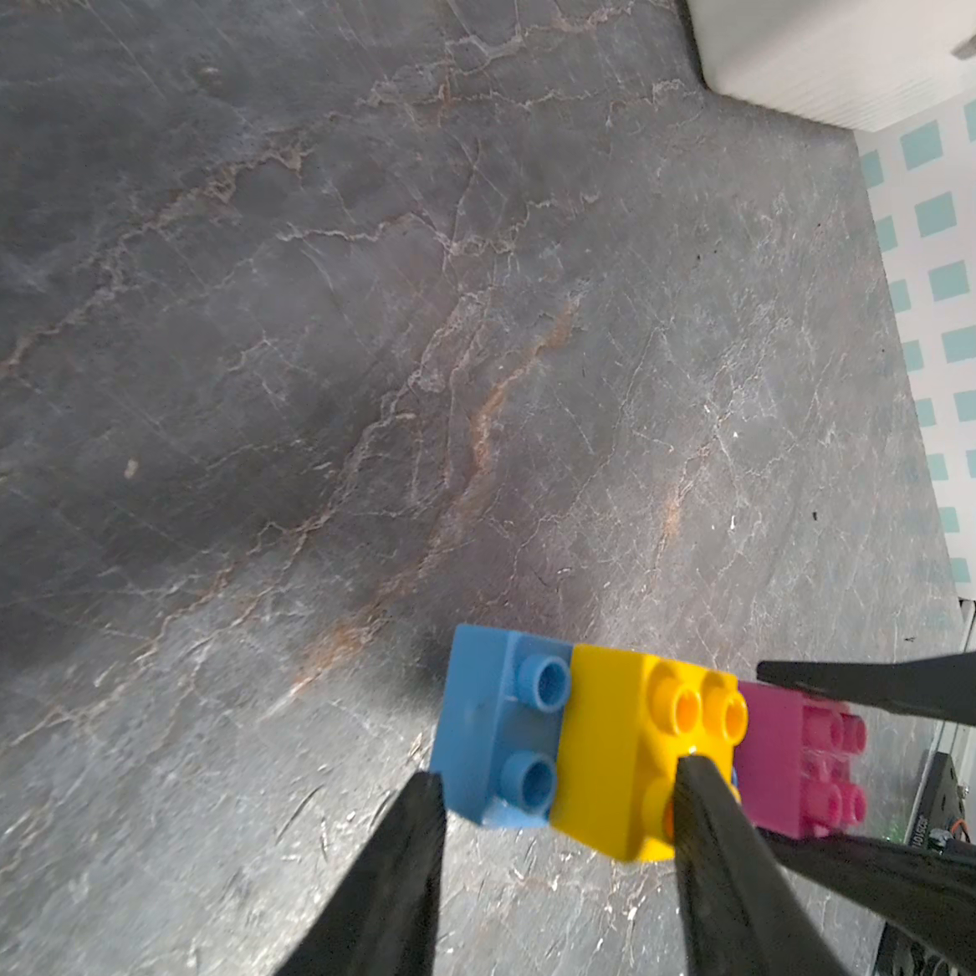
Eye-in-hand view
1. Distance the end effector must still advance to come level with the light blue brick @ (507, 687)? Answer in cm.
The light blue brick @ (507, 687) lies ahead of the gripper tips, along the gripper axis, by 1.4 cm.
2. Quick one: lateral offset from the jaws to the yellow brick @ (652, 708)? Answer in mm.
The side offset from the fingertips to the yellow brick @ (652, 708) works out to 18 mm to the right.
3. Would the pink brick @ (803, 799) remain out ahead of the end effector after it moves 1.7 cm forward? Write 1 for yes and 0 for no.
1
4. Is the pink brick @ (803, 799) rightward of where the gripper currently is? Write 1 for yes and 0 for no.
1
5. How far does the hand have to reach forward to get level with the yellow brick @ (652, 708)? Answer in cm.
Ignoring sideways offset, the yellow brick @ (652, 708) is ahead of the fingertips along the approach axis by 1.0 cm.
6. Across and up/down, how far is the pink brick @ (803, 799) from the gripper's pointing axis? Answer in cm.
In the gripper's frame, pointing the fingers straight at the pink brick @ (803, 799) calls for a shift of 6.1 cm to the right and 3.7 cm down.
